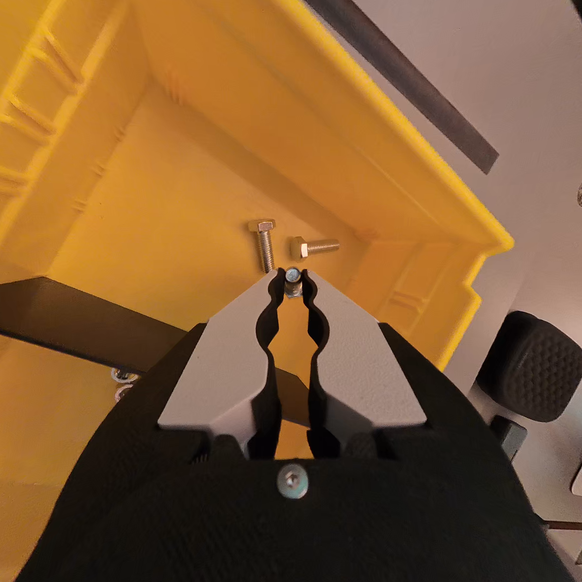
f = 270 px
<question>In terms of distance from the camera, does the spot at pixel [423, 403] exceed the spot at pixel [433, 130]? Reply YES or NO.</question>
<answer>NO.</answer>
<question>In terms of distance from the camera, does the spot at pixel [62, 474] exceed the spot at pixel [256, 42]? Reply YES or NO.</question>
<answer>YES.</answer>
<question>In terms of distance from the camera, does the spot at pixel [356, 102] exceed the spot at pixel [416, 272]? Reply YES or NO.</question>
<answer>NO.</answer>
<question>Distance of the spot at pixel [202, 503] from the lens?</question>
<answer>I'd estimate 4.7cm.</answer>
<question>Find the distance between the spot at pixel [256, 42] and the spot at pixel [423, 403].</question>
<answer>Straight line: 13.6cm.</answer>
